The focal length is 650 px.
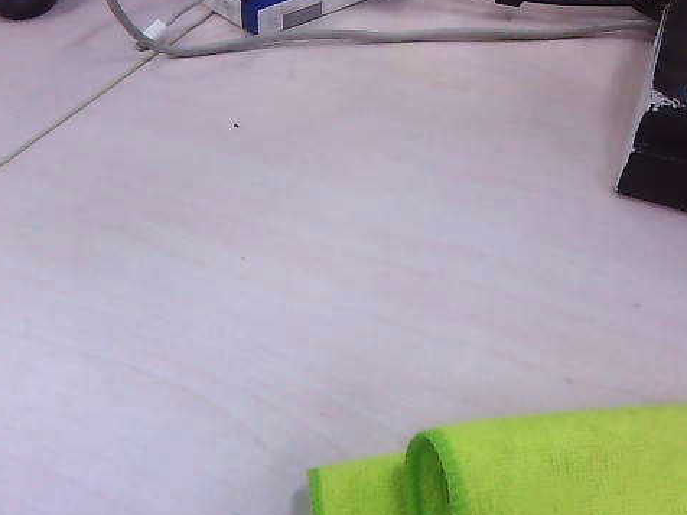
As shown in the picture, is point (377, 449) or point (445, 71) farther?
point (445, 71)

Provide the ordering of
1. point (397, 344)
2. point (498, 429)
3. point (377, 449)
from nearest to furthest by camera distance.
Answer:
point (498, 429) → point (377, 449) → point (397, 344)

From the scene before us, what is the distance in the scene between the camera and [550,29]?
1.711 feet

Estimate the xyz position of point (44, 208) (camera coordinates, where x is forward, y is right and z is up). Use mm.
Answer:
(346, -160, 26)

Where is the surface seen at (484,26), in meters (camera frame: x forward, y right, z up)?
(0.528, 0.110, 0.181)

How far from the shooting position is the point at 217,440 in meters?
0.250

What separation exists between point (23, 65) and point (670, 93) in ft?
1.348

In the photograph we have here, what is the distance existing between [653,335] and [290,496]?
0.178 meters

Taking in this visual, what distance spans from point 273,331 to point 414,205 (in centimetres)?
11.7

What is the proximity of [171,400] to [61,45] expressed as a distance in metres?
0.335

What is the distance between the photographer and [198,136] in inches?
15.83

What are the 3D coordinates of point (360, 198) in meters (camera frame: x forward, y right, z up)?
(0.364, 0.009, 0.033)

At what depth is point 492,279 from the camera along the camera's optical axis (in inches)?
12.70

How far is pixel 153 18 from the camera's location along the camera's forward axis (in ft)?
1.705

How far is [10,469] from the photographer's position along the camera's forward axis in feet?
0.776

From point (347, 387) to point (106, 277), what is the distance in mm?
130

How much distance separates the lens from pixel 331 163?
15.24 inches

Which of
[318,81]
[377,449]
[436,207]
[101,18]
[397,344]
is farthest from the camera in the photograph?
[101,18]

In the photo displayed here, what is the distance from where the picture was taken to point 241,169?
0.379 metres

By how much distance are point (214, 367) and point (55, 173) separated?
170 mm

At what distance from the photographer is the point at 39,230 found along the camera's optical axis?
33.3cm

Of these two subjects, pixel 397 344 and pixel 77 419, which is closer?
pixel 77 419

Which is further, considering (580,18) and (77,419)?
(580,18)
